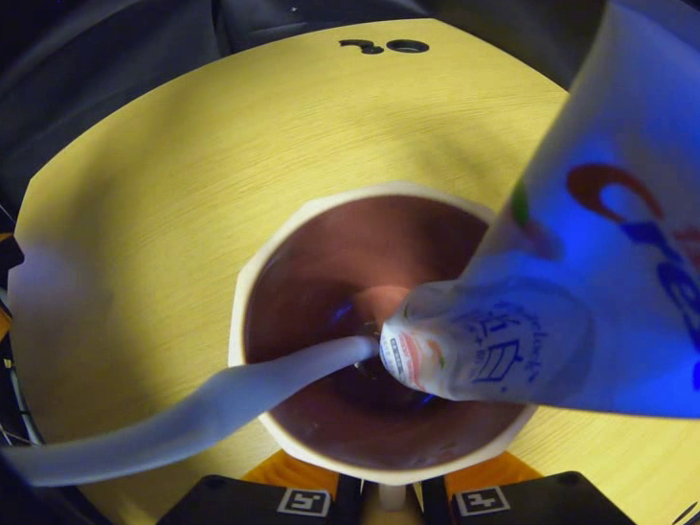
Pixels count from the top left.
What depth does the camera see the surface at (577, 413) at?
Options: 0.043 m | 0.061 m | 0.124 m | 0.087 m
0.124 m
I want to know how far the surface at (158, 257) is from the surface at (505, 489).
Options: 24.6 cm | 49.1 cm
24.6 cm
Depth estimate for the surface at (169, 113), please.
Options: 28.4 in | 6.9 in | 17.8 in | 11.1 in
11.1 in
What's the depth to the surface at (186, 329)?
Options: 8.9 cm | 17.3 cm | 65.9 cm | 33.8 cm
17.3 cm
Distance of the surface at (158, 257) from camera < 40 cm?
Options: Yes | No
Yes
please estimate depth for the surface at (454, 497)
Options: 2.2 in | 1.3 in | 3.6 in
2.2 in
